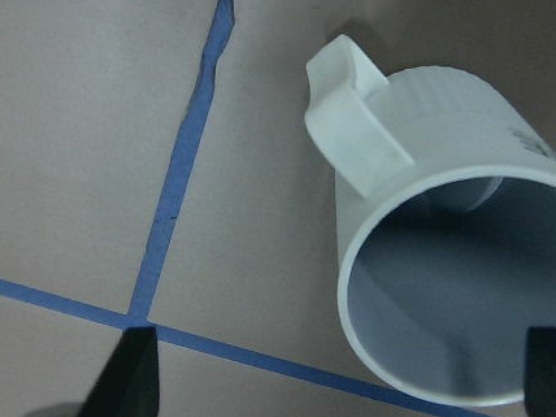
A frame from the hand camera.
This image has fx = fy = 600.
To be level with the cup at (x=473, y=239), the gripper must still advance 63mm.
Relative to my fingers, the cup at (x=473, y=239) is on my right.
